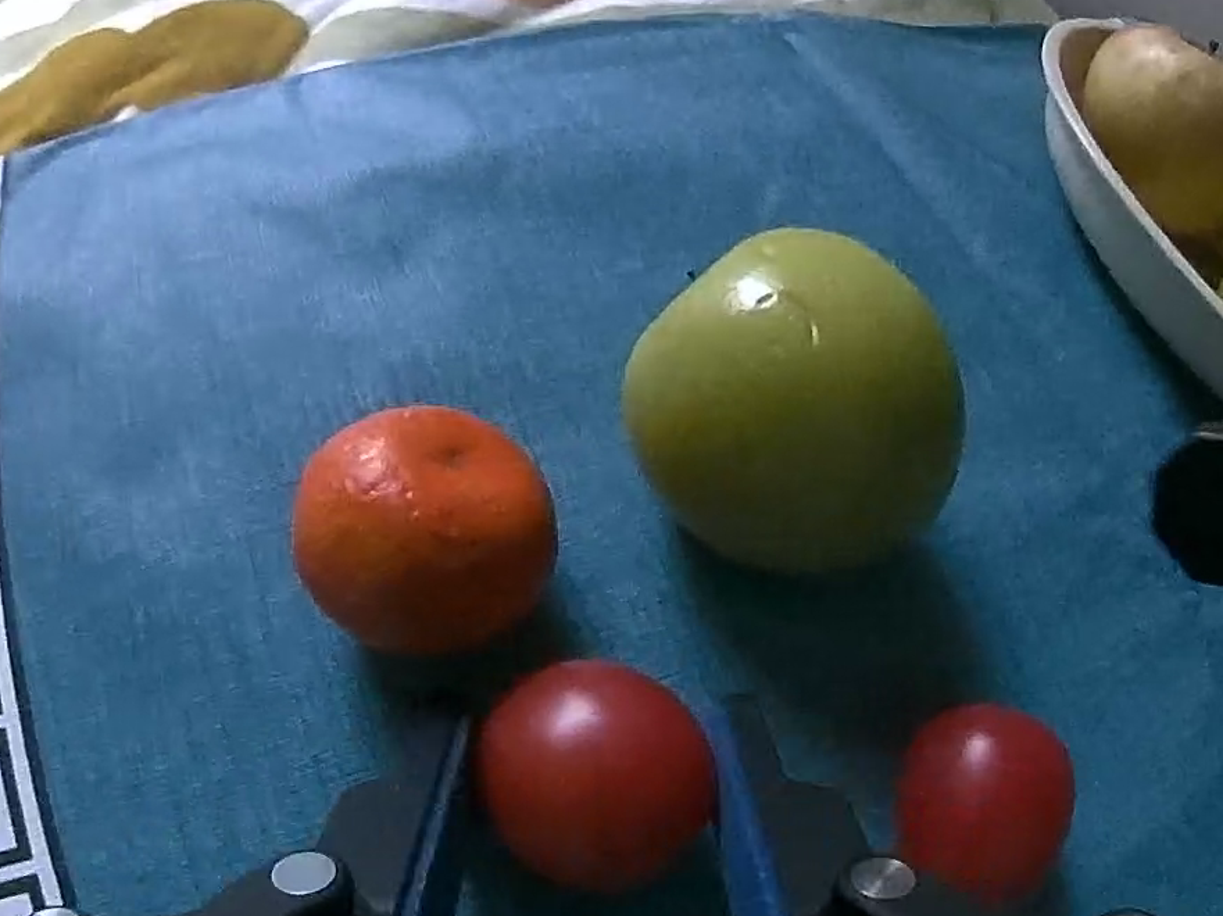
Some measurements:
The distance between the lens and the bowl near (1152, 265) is 17.6 centimeters.
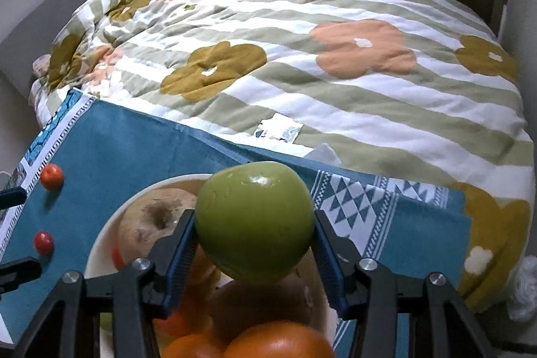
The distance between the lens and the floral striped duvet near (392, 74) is 47.8 centimeters.
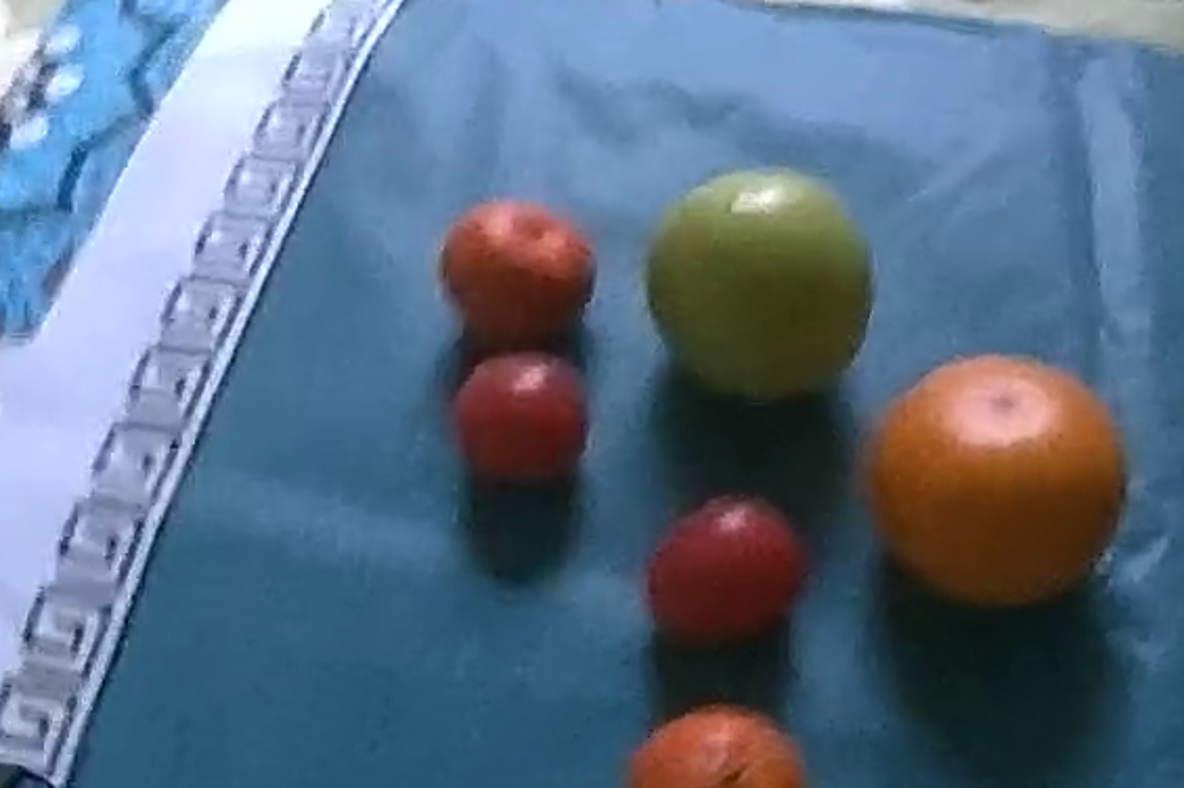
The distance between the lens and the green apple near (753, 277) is 28.7 centimeters.
